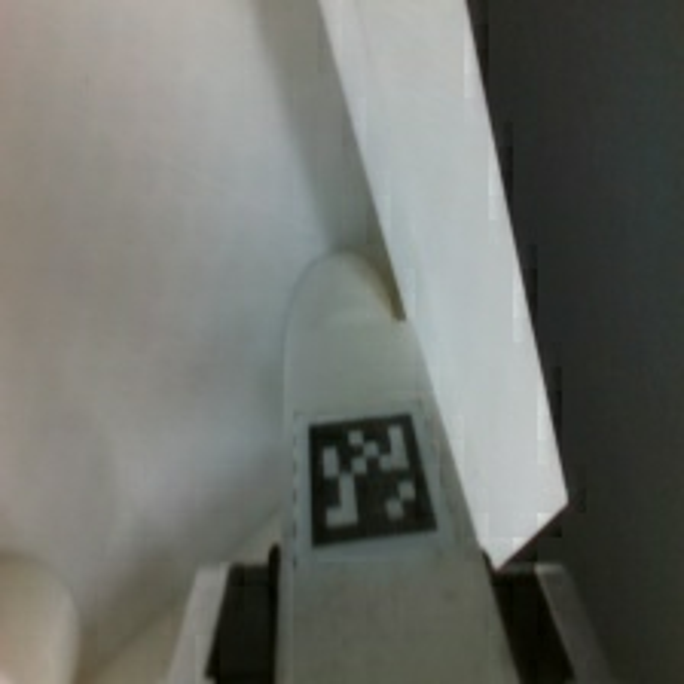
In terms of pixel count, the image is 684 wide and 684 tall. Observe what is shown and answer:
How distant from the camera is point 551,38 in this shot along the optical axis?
133 mm

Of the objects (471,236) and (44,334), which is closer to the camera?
(471,236)

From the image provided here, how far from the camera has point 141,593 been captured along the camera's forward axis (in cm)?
15.6

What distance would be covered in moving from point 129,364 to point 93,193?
0.093ft

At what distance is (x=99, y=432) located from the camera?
0.143m

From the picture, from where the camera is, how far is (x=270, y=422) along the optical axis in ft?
0.481

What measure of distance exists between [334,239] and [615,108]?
8.4 cm

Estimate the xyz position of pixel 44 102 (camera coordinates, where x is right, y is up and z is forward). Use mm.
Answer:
(-76, 33, 121)

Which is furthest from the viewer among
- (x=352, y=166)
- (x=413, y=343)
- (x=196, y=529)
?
(x=196, y=529)

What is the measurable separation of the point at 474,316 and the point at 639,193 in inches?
2.64

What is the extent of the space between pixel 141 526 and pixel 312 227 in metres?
0.076

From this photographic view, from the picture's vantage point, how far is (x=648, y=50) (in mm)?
136

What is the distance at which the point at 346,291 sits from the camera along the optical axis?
0.121 m

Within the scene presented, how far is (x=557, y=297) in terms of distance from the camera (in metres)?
0.151

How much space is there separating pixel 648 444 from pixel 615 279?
0.040 metres

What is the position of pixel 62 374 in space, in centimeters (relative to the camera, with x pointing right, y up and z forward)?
(-8.1, -0.6, 13.8)

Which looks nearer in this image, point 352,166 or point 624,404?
point 352,166

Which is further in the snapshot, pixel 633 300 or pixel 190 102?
pixel 633 300

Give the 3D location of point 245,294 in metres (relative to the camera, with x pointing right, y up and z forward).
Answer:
(-0.029, 0.007, 0.137)

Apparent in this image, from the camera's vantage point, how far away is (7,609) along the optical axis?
0.457 ft

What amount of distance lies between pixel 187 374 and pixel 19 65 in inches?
2.35

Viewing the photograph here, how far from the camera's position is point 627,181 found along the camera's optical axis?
5.69 inches

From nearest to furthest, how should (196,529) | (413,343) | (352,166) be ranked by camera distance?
(413,343), (352,166), (196,529)
